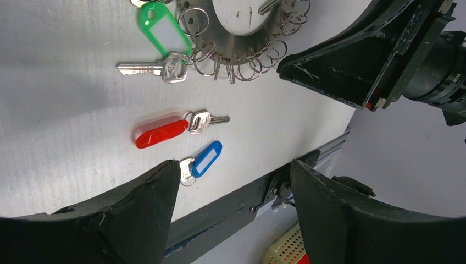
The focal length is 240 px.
Question: If each object's y is its pixel distance from the top edge of the image, which is nearer zero, the red-tagged key at (165, 132) or the green tag at (162, 30)?
Answer: the green tag

Question: Lowering the maximum range of a depth filter until one of the green tag at (162, 30) or the blue-tagged key at (206, 158) is dropped, which goes first?
Answer: the blue-tagged key

